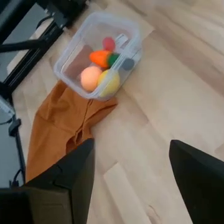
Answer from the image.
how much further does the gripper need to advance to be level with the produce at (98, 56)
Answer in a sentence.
The gripper's remaining advance to be level with the produce at (98, 56) is 36.0 cm.
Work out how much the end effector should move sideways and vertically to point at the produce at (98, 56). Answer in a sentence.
To line the gripper up with the produce at (98, 56), it should move 3.6 cm left and 1.7 cm up.
